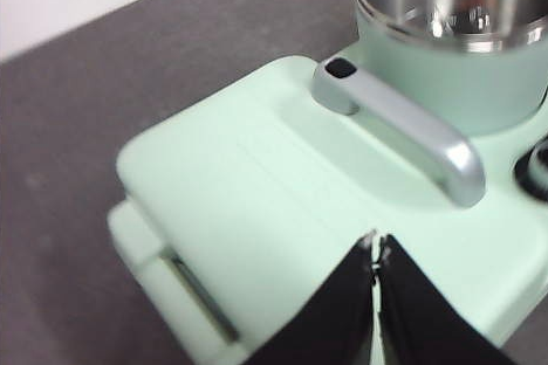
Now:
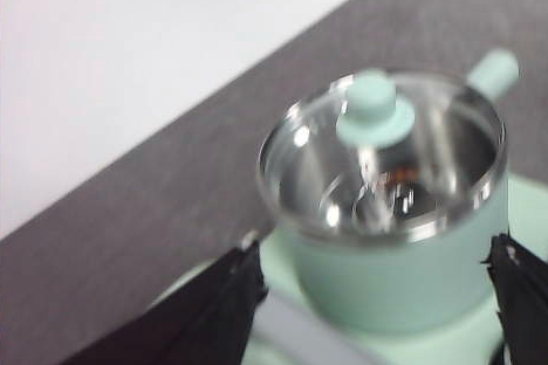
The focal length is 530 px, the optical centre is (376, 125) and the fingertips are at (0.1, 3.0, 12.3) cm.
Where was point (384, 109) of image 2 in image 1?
out of view
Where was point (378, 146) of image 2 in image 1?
out of view
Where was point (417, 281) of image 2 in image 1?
[471, 88]
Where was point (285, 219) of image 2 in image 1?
[376, 16]
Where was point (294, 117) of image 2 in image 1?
out of view
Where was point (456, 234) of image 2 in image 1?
[509, 58]
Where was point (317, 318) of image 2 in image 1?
[397, 91]
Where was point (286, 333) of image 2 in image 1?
[371, 96]
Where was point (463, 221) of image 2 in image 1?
[516, 50]
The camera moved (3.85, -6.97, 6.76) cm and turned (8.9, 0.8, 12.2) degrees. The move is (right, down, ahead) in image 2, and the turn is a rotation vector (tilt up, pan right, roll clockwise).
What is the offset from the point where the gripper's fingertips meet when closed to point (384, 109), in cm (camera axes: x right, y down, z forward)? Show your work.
Match in image 1: out of view, so can't triangulate
Depth ~ 31.0 cm
Right of the camera = (x - centre x) * depth / focal length = (384 - 376) * 31.0 / 530 = 0.5 cm
Down from the camera = (y - centre y) * depth / focal length = (109 - 125) * 31.0 / 530 = -0.9 cm
From the fingertips = (right, down, depth) - fingertips = (0.5, -0.9, 31.0) - (0.1, 3.0, 12.3) = (0.4, -3.9, 18.7) cm
Would closing now pinch that exact spot? no
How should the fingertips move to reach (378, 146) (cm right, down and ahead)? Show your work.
Match in image 1: out of view, so can't triangulate
Depth ~ 31.5 cm
Right of the camera = (x - centre x) * depth / focal length = (378 - 376) * 31.5 / 530 = 0.1 cm
Down from the camera = (y - centre y) * depth / focal length = (146 - 125) * 31.5 / 530 = 1.2 cm
From the fingertips = (right, down, depth) - fingertips = (0.1, 1.2, 31.5) - (0.1, 3.0, 12.3) = (0.0, -1.8, 19.2) cm
Would closing now pinch that exact spot? no
